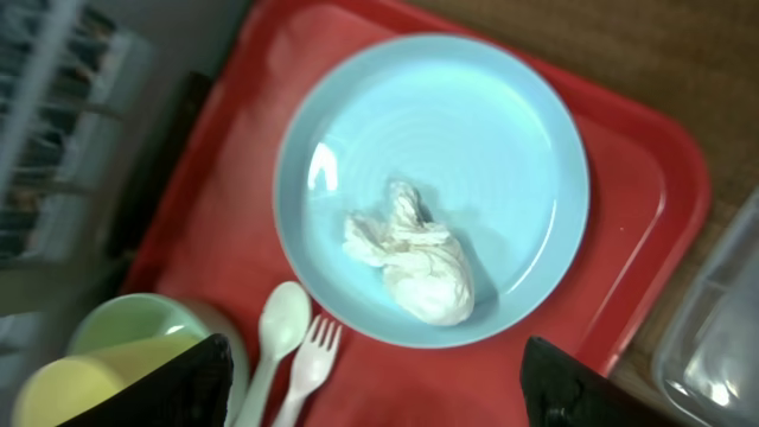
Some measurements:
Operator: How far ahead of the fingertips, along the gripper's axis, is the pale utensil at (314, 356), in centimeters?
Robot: 12.0 centimeters
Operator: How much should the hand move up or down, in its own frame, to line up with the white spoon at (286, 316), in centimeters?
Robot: down: 9.8 centimeters
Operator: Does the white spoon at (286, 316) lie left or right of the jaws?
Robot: left
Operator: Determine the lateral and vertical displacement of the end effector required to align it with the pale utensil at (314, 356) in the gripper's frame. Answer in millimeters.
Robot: left: 41 millimeters; down: 122 millimeters
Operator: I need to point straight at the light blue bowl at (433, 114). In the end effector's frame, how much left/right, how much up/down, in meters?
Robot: right: 0.035 meters; up: 0.027 meters
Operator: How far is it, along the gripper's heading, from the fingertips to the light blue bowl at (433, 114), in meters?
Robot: 0.176 meters
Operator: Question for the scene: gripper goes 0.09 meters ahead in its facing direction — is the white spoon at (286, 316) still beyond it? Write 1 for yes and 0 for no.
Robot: 1
